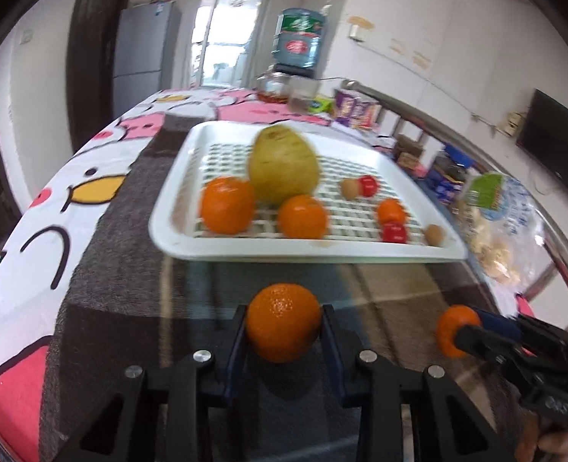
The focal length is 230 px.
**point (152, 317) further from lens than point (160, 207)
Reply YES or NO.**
NO

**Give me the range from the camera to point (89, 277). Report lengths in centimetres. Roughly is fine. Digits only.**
13

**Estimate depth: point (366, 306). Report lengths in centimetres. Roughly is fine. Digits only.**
17

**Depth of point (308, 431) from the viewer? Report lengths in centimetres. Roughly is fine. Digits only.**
9

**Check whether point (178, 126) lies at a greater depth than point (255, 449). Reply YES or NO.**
YES

